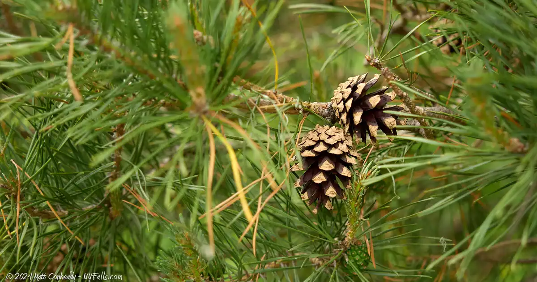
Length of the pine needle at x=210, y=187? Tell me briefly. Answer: I'd guess 2 in.
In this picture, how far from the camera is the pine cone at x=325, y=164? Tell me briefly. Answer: Its depth is about 10 in.
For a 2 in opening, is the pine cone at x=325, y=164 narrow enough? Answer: Yes.
